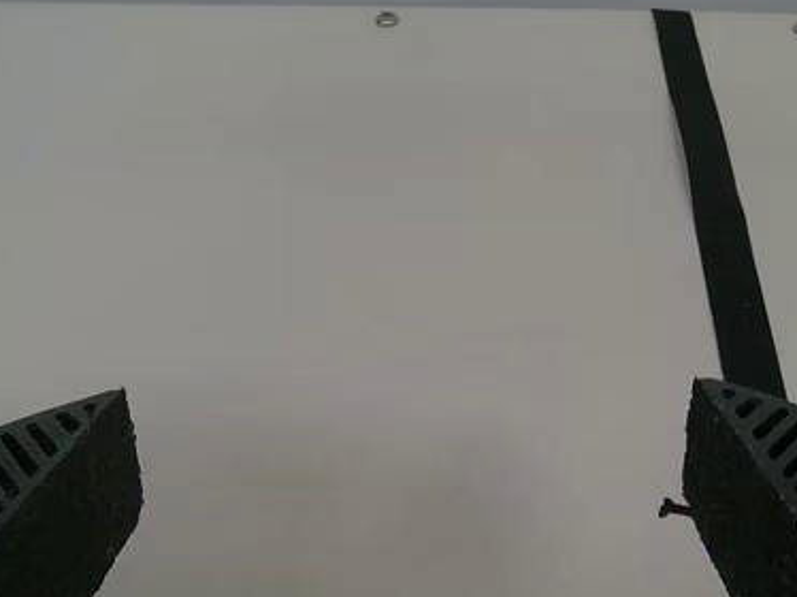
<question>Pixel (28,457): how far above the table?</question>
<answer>~18.6 cm</answer>
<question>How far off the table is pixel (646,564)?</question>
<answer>~0.0 cm</answer>
